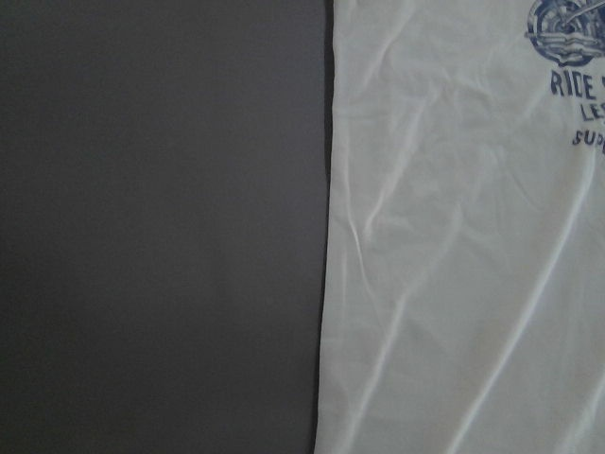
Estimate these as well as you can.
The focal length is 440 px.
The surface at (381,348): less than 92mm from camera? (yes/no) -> No.
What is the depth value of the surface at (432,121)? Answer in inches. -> 9.3in.
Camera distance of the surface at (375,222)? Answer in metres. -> 0.220m.
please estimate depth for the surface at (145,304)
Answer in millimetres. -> 190mm.
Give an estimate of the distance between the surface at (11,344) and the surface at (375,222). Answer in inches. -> 6.6in.
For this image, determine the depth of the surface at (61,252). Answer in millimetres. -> 187mm.
